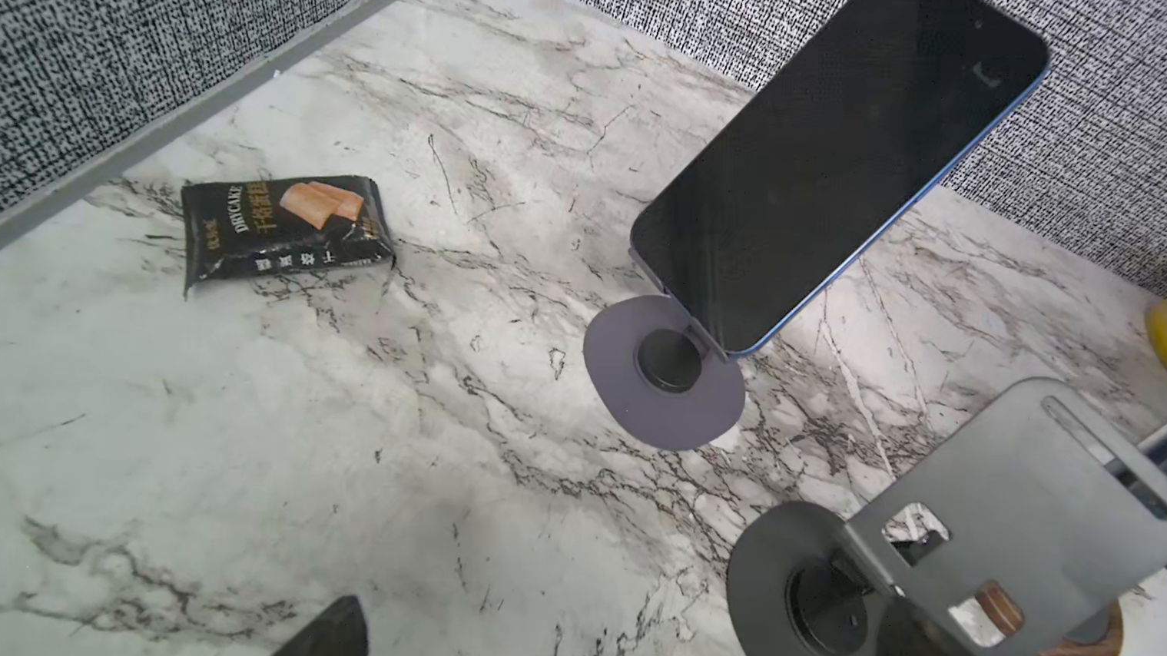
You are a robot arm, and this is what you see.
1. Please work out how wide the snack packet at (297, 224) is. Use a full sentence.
Edge to edge, the snack packet at (297, 224) spans 0.040m.
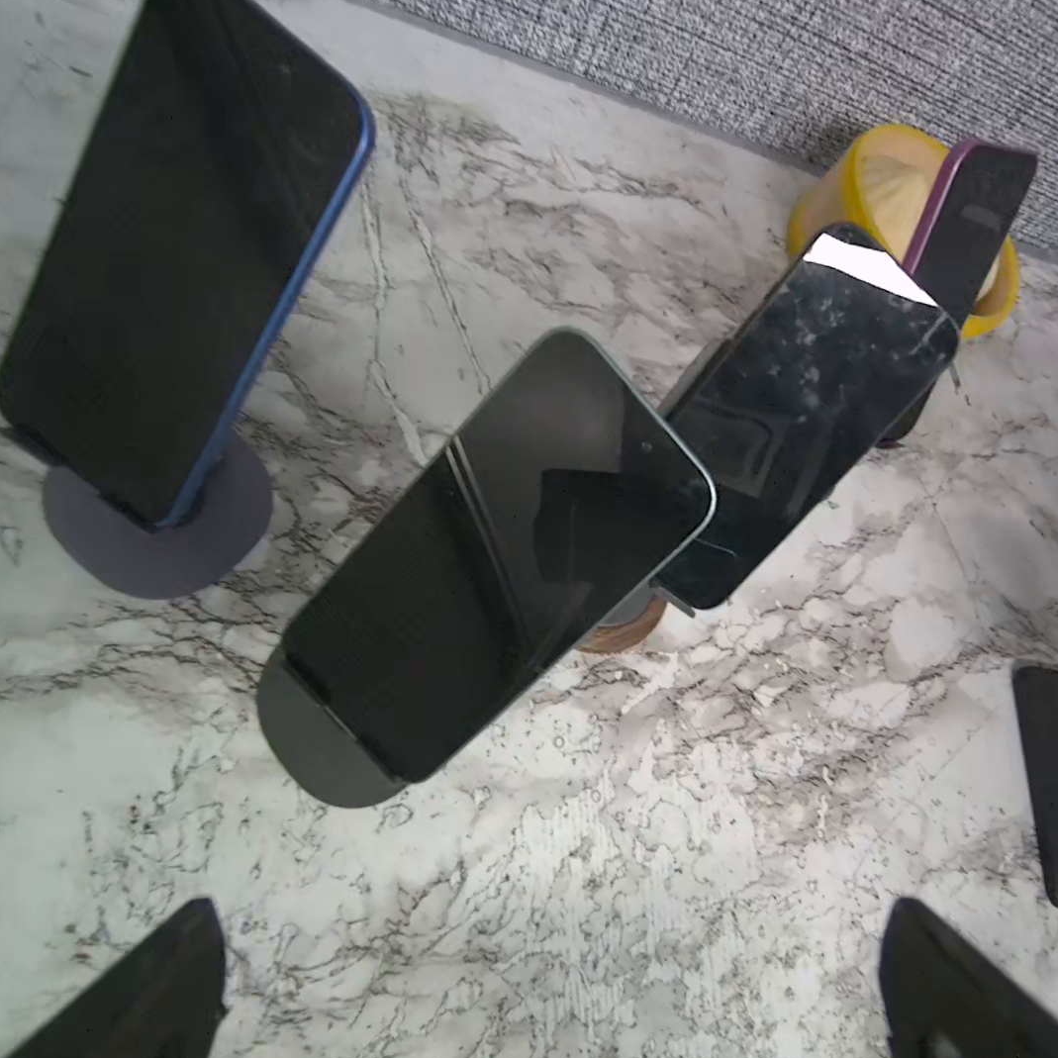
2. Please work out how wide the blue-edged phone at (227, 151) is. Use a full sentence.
Edge to edge, the blue-edged phone at (227, 151) spans 0.073m.
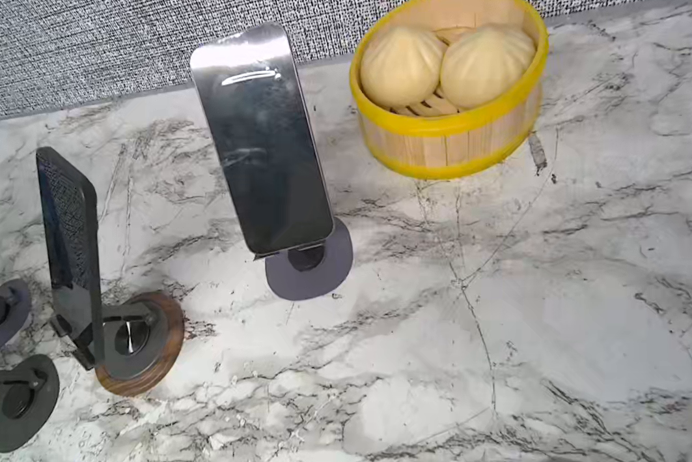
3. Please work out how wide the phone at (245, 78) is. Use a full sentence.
Edge to edge, the phone at (245, 78) spans 0.070m.
